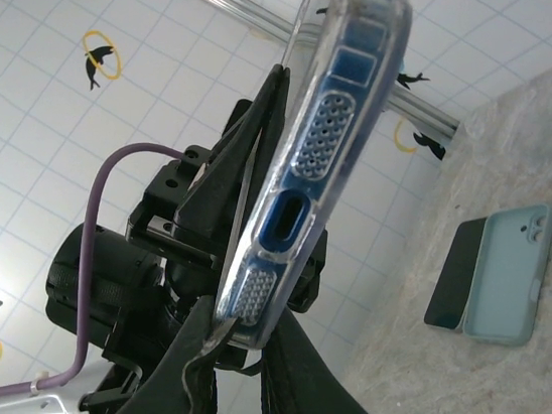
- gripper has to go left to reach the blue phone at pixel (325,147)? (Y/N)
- N
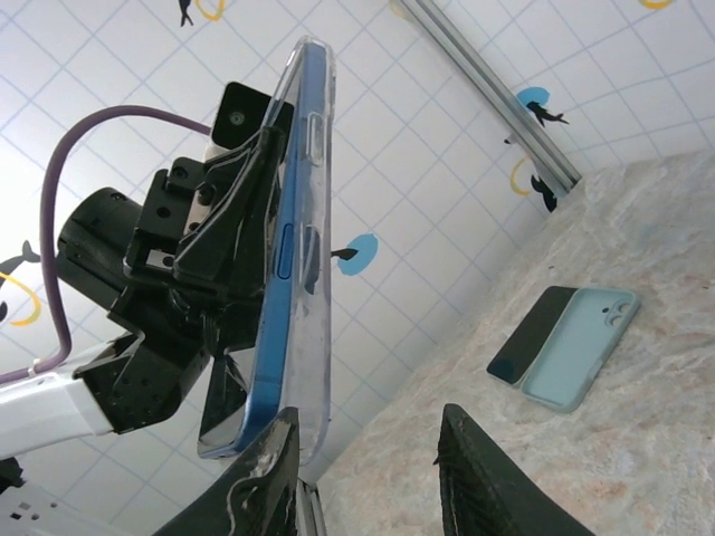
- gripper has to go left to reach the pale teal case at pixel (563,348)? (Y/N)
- N
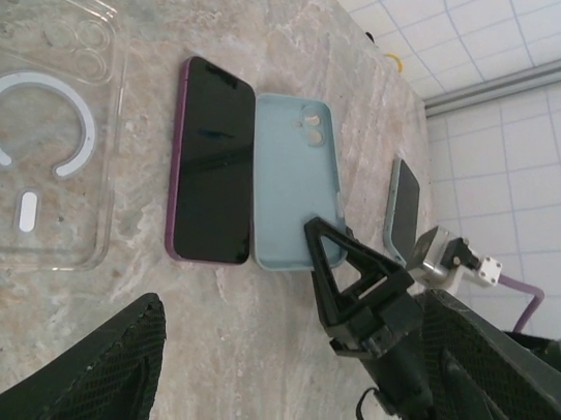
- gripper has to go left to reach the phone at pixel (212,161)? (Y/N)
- Y
